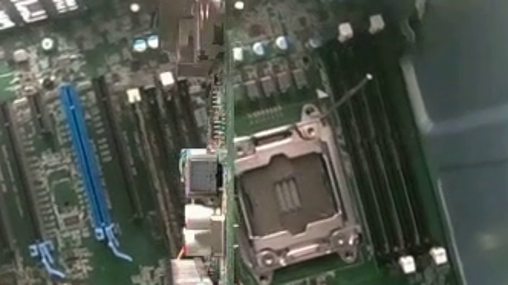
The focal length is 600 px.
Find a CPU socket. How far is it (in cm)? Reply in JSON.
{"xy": [300, 216], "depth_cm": 37.7}
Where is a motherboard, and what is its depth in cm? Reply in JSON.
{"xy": [49, 127], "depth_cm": 37.2}
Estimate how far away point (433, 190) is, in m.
0.38
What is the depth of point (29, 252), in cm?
37.4
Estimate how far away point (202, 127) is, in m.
0.38
